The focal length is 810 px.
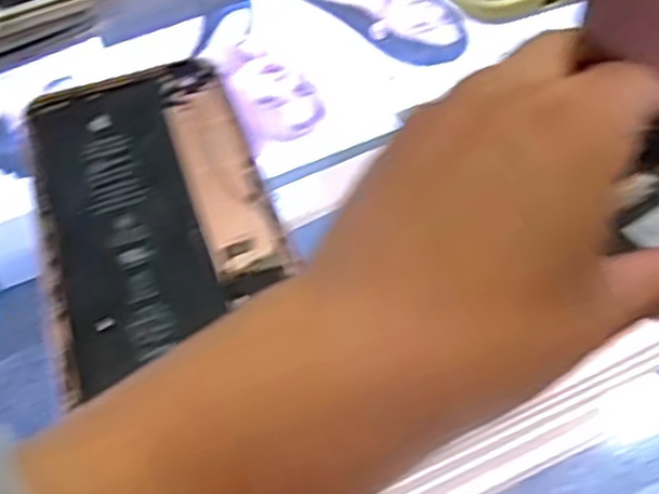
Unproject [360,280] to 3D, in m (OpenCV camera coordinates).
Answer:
(0.006, 0.007, 0.170)

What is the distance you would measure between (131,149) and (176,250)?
43 millimetres

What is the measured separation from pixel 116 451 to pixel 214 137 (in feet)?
0.510

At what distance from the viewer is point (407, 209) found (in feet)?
0.584

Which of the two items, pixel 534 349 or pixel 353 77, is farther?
pixel 353 77

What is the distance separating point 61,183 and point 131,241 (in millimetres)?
35

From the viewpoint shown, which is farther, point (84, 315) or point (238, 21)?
point (238, 21)

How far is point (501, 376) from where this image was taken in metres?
0.172

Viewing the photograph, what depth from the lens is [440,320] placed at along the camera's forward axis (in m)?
0.166

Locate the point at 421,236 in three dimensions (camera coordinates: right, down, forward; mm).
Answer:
(19, -2, 172)

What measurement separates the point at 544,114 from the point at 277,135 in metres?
0.419

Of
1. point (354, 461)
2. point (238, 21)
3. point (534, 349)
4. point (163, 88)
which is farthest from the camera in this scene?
point (238, 21)

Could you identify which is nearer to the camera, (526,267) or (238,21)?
(526,267)

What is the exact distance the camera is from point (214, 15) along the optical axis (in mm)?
692

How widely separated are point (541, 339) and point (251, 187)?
0.400 feet

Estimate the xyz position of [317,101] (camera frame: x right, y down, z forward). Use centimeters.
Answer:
(-1.0, -11.2, 61.3)

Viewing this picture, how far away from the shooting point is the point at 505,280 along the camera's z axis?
171 mm

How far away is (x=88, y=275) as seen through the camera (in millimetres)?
237

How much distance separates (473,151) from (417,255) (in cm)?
2.8

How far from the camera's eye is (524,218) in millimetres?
173

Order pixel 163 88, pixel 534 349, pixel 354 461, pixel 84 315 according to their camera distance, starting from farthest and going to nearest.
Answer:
pixel 163 88 > pixel 84 315 > pixel 534 349 > pixel 354 461

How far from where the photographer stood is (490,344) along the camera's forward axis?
0.169 meters

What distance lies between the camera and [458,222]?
17.2 cm
